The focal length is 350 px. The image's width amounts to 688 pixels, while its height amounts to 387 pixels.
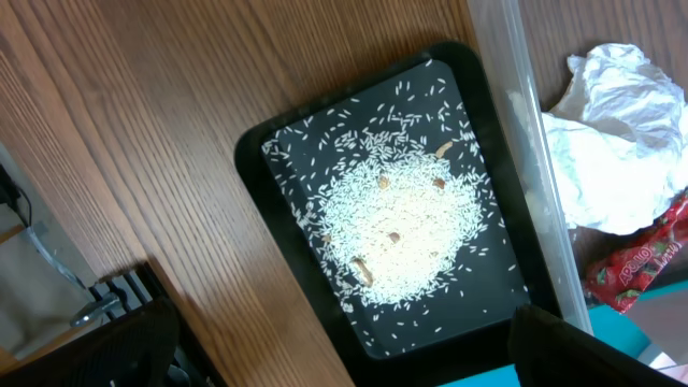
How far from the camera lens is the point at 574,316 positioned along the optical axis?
228 mm

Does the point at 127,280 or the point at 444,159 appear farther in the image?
the point at 127,280

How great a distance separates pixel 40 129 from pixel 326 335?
0.32 m

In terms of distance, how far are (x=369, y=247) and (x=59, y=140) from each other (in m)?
0.29

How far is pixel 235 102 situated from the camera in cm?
28.5

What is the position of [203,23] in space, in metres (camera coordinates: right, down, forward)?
(-0.112, -0.130, 0.268)

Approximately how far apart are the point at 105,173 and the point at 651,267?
1.522ft

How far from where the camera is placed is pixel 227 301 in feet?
1.13

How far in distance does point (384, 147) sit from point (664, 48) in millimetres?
222

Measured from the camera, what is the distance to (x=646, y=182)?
0.836 feet

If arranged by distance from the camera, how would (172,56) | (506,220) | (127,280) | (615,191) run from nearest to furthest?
(615,191)
(172,56)
(506,220)
(127,280)

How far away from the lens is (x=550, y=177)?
0.20 metres

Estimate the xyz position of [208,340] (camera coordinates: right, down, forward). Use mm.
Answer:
(-145, 154, 359)

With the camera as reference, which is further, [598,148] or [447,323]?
[447,323]

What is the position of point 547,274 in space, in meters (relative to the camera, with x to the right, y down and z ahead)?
(0.138, 0.058, 0.240)

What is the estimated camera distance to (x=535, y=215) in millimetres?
227

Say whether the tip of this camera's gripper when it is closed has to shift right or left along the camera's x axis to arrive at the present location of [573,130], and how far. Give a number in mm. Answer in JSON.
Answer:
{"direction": "right", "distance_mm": 149}

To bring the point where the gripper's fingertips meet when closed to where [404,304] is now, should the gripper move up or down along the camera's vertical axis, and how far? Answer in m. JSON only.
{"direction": "down", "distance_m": 0.075}

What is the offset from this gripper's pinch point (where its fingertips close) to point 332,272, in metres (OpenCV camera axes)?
(-0.013, 0.042, 0.234)

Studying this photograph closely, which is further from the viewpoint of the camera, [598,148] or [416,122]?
[416,122]

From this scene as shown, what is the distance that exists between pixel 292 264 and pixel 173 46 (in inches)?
8.08

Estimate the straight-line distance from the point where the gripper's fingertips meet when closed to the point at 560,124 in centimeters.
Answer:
20.9

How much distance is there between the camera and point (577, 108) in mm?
260

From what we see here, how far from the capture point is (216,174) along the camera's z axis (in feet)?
1.00

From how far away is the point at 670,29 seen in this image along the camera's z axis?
0.26 metres

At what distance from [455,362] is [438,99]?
0.24 meters

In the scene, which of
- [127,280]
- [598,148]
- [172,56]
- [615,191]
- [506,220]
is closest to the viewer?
[598,148]
